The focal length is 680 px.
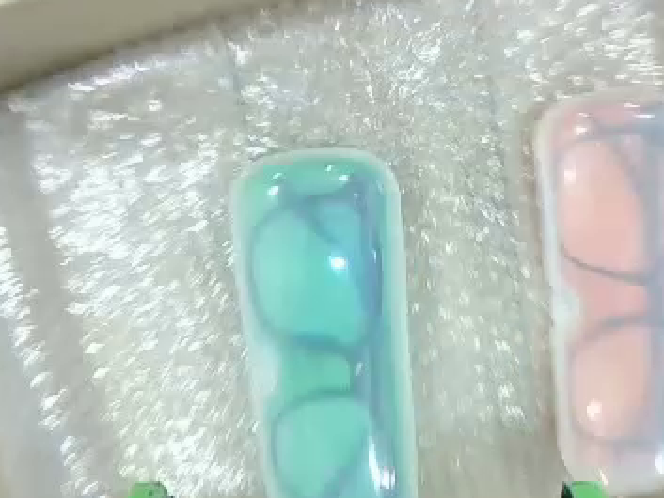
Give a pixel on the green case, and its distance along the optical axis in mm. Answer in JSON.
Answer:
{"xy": [324, 356], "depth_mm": 247}

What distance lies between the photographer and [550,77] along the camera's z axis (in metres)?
0.252

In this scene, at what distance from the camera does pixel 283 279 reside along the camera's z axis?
245mm

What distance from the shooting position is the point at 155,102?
256mm

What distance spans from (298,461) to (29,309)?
0.130m

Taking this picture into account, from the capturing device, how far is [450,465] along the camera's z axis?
0.918 feet

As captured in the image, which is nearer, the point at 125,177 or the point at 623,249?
the point at 623,249

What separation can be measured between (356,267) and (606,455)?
130mm

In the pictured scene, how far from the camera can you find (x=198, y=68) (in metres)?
0.252

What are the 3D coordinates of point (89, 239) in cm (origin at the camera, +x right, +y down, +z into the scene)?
(-9.9, -0.5, 26.7)

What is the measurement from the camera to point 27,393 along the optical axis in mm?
268

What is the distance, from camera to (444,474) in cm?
28.1

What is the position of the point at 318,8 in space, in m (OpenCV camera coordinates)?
(-0.006, -0.091, 0.247)

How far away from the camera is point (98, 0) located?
193 mm

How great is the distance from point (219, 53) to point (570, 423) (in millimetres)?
200

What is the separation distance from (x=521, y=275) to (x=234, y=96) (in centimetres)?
13.3

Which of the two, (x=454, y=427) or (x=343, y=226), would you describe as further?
(x=454, y=427)

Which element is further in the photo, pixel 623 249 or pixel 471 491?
pixel 471 491
